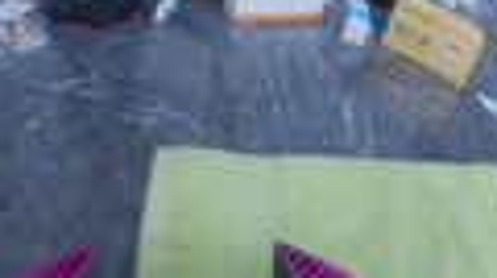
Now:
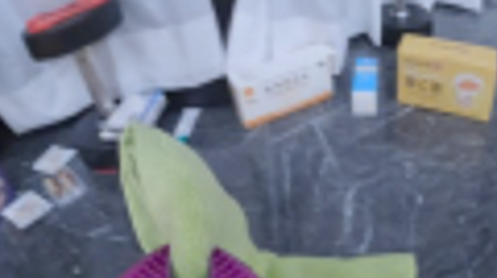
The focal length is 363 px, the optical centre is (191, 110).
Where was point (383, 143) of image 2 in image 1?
[372, 70]
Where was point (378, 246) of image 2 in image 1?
[381, 154]
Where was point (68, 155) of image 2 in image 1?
[26, 7]
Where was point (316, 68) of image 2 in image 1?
out of view
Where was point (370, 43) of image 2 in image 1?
out of view
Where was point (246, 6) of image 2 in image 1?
out of view
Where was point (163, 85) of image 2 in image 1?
out of view
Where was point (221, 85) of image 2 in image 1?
out of view
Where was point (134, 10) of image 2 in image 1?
out of view
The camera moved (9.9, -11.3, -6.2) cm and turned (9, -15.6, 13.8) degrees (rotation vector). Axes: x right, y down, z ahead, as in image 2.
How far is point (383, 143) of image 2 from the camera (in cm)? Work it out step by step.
Same point in image 1: (372, 70)
Lens distortion: too large to triangulate
Estimated depth: about 46.8 cm
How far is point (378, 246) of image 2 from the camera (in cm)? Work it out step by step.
Same point in image 1: (381, 154)
Lens distortion: too large to triangulate
Estimated depth: about 33.9 cm
